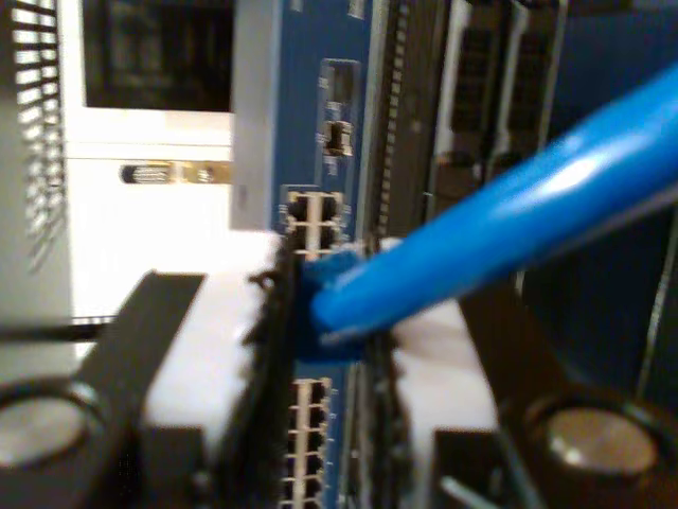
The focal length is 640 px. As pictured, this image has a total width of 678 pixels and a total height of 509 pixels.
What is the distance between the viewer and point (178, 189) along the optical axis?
2747mm

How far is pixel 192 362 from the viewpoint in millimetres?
71

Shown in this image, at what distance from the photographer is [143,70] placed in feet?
8.153

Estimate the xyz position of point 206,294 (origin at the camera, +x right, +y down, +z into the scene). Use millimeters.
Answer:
(-18, 6, 85)

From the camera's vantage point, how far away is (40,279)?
54.3 cm

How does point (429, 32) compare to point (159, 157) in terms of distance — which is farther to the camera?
point (159, 157)

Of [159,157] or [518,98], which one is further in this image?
[159,157]

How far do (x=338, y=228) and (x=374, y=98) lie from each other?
6.4 centimetres

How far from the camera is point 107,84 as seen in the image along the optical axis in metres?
2.458

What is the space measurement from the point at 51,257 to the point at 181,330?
563 mm

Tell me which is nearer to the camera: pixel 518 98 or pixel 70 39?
pixel 518 98

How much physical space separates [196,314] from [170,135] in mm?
2731

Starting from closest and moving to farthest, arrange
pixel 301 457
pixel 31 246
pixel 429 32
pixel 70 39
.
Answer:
1. pixel 429 32
2. pixel 301 457
3. pixel 31 246
4. pixel 70 39

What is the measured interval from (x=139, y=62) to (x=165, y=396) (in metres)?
2.631

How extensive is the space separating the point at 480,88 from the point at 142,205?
2584 millimetres

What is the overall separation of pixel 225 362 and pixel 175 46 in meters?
2.632

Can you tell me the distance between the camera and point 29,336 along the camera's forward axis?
51.7 centimetres

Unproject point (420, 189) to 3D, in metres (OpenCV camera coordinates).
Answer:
(0.035, -0.030, 0.308)

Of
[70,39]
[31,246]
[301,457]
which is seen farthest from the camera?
[70,39]

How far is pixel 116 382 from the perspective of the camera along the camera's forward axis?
67 mm

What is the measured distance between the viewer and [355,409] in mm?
342

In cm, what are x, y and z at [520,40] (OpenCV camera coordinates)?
(7.8, -9.4, 29.1)

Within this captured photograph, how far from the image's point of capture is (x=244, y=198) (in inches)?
15.83
